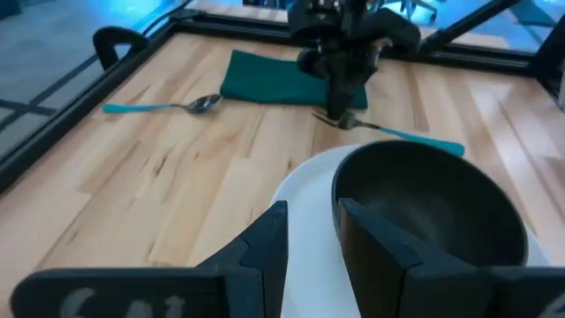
The dark green napkin near <266, 79> lies roughly 15.5 inches from the fingertips.
In the left-right direction, the spoon near <203, 102> is displaced from the claw by 5.2 inches to the left.
The spoon near <203, 102> lies ahead of the gripper tips, along the gripper axis, by 12.9 inches.
